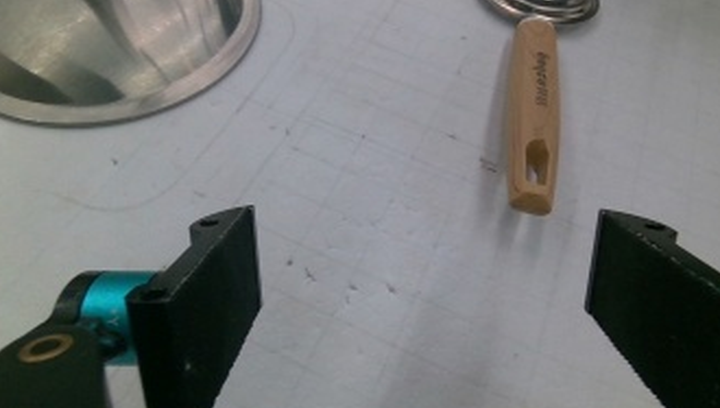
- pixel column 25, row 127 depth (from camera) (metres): 0.203
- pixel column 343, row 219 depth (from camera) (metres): 0.189
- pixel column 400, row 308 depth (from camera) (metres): 0.171
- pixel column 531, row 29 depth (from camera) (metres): 0.233
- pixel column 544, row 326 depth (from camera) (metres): 0.170
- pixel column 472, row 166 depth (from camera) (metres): 0.207
